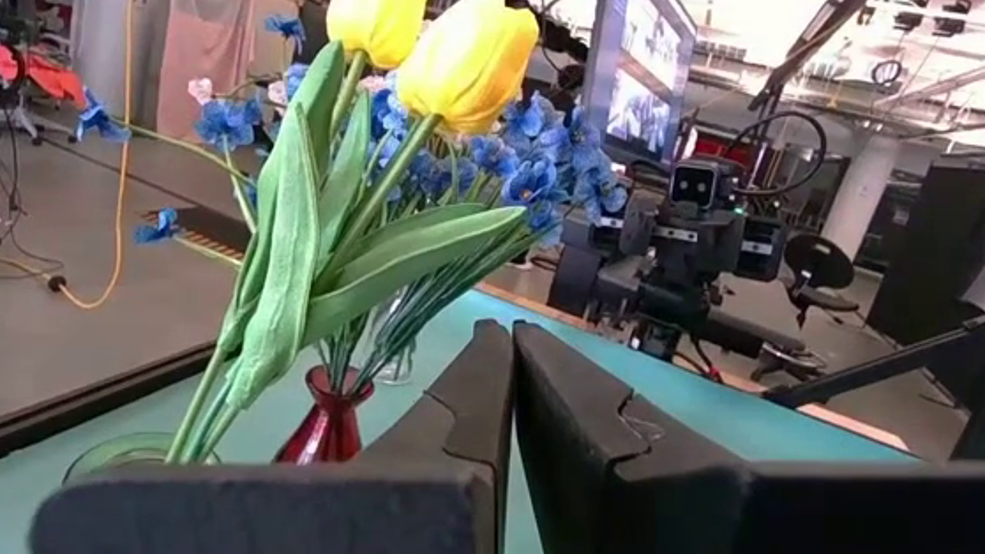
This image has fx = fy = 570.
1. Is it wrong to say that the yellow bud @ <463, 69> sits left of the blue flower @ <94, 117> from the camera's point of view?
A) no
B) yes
B
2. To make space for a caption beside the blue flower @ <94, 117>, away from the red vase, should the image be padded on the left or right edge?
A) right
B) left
B
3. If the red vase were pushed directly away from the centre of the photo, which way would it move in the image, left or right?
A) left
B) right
A
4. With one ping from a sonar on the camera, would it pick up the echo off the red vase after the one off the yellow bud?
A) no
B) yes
B
